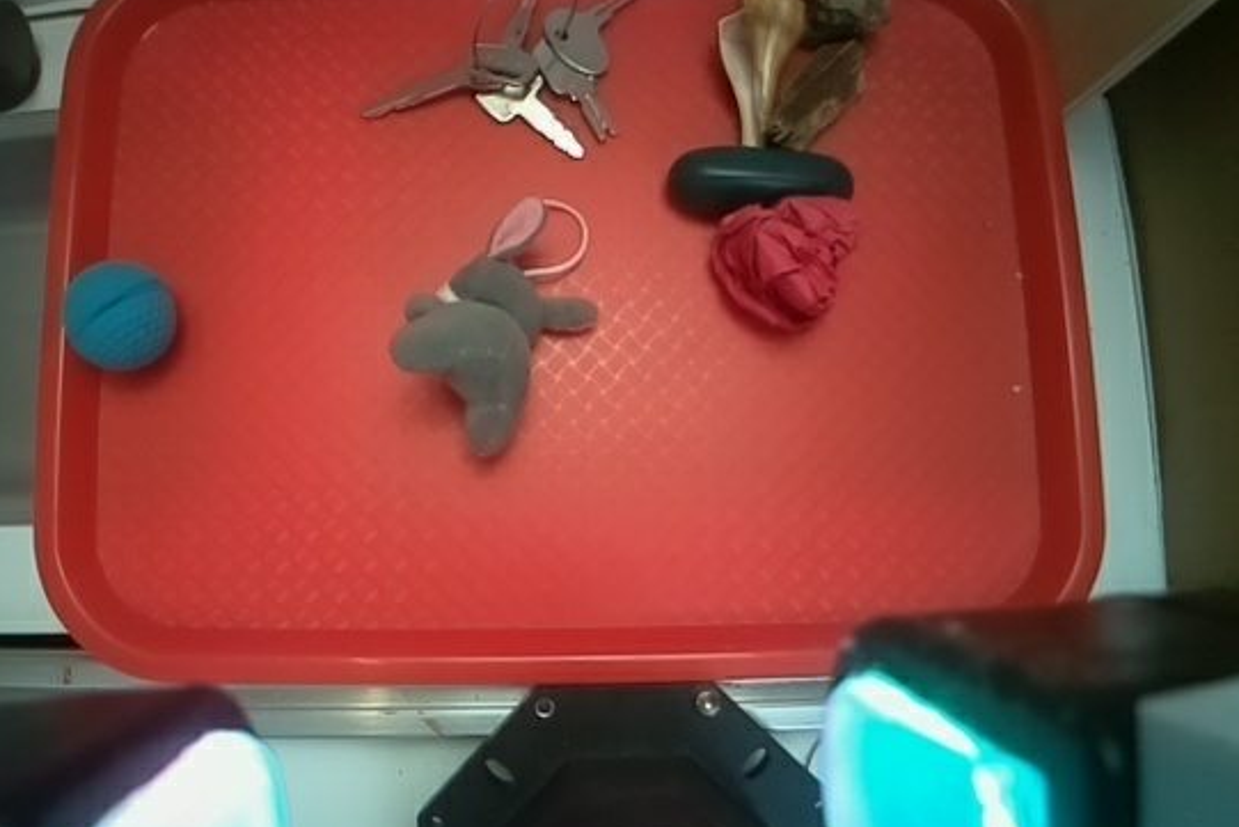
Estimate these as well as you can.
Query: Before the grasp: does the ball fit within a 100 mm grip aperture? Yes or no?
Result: yes
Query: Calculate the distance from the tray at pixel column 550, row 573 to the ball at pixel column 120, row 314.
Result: I get 195 mm.
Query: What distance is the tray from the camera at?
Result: It's about 303 mm away.
